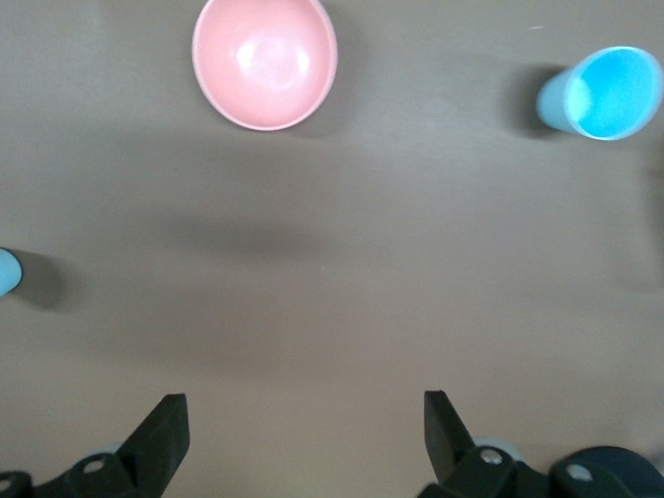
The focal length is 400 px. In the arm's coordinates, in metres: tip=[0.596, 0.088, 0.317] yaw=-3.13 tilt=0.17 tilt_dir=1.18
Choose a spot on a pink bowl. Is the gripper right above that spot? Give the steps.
Pink bowl: pixel (264, 54)
Going straight down, the gripper lands at: (340, 228)
Error right in the image ≈ -0.077 m
Error up in the image ≈ 0.185 m
Image right, in the arm's axes = (cos(yaw), sin(yaw)) = (cos(-3.13), sin(-3.13)) = (-1.000, -0.012)
Image up, in the arm's axes = (-sin(yaw), cos(yaw)) = (0.012, -1.000)
Move = error right × image right + error up × image up = -0.077 × (-1.000, -0.012) + 0.185 × (0.012, -1.000) = (0.079, -0.184) m
New position = tip + move = (0.596, 0.088) + (0.079, -0.184) = (0.675, -0.096) m
Distance to move = √(0.079² + (-0.184)²) = 0.200 m
Lined up (within 0.02 m)? 0.200 ≥ 0.02, so no
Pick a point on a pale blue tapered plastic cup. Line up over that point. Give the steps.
Pale blue tapered plastic cup: pixel (603, 99)
Going straight down, the gripper lands at: (340, 228)
Error right in the image ≈ 0.262 m
Error up in the image ≈ 0.138 m
Image right, in the arm's axes = (cos(yaw), sin(yaw)) = (cos(-3.13), sin(-3.13)) = (-1.000, -0.012)
Image up, in the arm's axes = (-sin(yaw), cos(yaw)) = (0.012, -1.000)
Move = error right × image right + error up × image up = 0.262 × (-1.000, -0.012) + 0.138 × (0.012, -1.000) = (-0.260, -0.141) m
New position = tip + move = (0.596, 0.088) + (-0.260, -0.141) = (0.336, -0.053) m
Distance to move = √((-0.260)² + (-0.141)²) = 0.296 m
Lined up before moving (within 0.02 m)? 0.296 ≥ 0.02, so no
